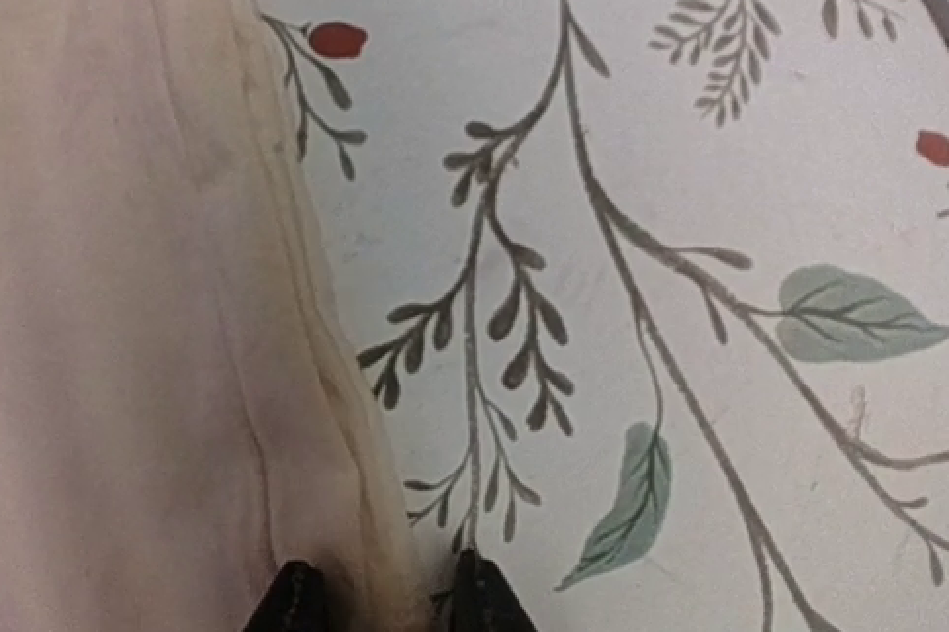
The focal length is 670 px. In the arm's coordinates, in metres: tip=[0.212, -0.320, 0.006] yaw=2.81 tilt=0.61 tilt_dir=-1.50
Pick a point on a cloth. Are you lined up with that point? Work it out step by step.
Cloth: pixel (69, 407)
Where the gripper would land if it went straight down: (390, 588)
Offset right in the image: about -0.059 m
Offset up in the image: about 0.025 m
Image right, in the arm's axes = (cos(yaw), sin(yaw)) = (cos(2.81), sin(2.81)) = (-0.946, 0.326)
Image up, in the arm's axes = (-sin(yaw), cos(yaw)) = (-0.326, -0.946)
Move = offset right * image right + offset up * image up = -0.059 * (-0.946, 0.326) + 0.025 * (-0.326, -0.946) = (0.048, -0.043) m
Target = tip + move = (0.212, -0.320) + (0.048, -0.043) = (0.260, -0.363) m
Distance to move = sqrt(0.048^2 + (-0.043)^2) = 0.064 m
Lined up (within 0.02 m)? 0.064 >= 0.02, so no
